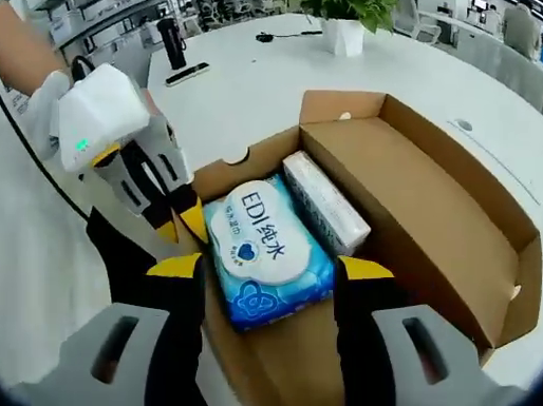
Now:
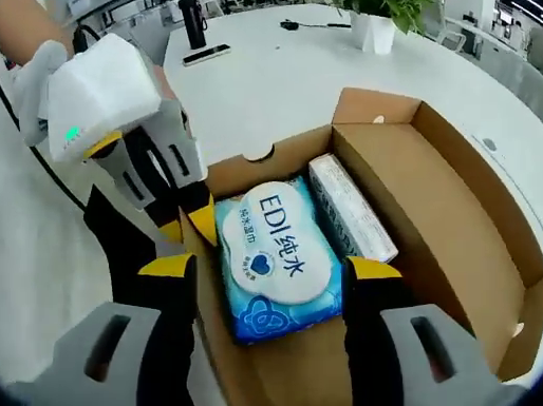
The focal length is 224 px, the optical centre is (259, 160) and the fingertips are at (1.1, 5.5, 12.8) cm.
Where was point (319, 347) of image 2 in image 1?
[312, 330]
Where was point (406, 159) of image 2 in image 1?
[371, 148]
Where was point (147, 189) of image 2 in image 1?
[142, 194]
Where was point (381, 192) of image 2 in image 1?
[350, 180]
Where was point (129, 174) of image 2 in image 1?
[126, 182]
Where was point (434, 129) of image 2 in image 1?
[401, 118]
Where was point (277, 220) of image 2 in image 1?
[257, 213]
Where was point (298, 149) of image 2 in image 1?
[271, 149]
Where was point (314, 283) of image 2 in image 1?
[295, 263]
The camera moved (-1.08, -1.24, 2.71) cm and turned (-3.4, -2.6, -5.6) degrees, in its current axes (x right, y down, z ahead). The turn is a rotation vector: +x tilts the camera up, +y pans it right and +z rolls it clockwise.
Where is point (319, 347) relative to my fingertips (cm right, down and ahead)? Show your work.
In image 1: (312, 330)
Lens distortion: too large to triangulate
Estimated depth: about 14.3 cm
Right of the camera: about 5.4 cm
Down from the camera: about 16.9 cm
From the fingertips = (right, down, depth) - fingertips = (5.4, 16.9, 14.3) - (1.1, 5.5, 12.8) = (4.3, 11.4, 1.5) cm
Between the fingers? no
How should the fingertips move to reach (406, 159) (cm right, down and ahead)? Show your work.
In image 1: (371, 148)
Lens distortion: too large to triangulate
Estimated depth: about 18.5 cm
Right of the camera: about 14.3 cm
Down from the camera: about -0.1 cm
From the fingertips = (right, down, depth) - fingertips = (14.3, -0.1, 18.5) - (1.1, 5.5, 12.8) = (13.2, -5.6, 5.7) cm
Between the fingers? no
